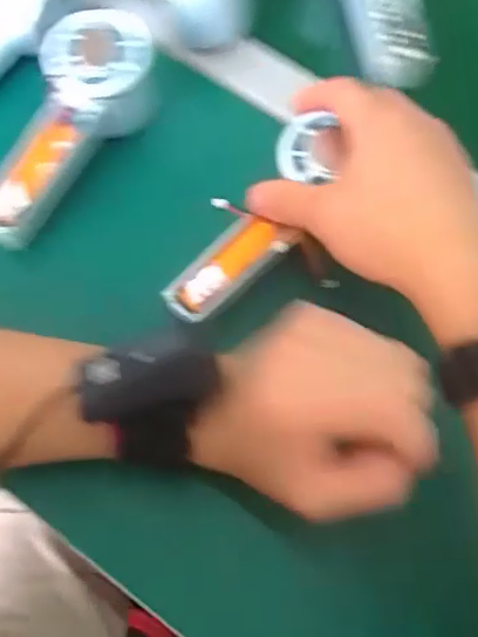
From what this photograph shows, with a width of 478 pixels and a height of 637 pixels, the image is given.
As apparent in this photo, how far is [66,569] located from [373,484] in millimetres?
336

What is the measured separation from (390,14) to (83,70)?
0.263 metres

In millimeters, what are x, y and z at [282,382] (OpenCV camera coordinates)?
(17, 27, 278)

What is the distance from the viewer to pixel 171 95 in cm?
45.2

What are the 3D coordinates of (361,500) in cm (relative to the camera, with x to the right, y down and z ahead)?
(5.2, 8.1, 29.8)

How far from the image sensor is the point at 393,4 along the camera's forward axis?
1.745 ft

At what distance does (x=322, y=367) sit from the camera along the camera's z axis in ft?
0.927

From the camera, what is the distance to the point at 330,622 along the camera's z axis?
441 mm

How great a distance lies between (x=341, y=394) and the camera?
0.884ft

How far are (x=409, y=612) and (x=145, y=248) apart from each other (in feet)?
0.999

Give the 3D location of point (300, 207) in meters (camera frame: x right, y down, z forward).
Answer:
(0.032, -0.059, 0.372)

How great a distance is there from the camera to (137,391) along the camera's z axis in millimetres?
301

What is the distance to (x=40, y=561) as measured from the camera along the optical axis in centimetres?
52.0

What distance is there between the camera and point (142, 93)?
44.2cm

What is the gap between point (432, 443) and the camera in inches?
11.24
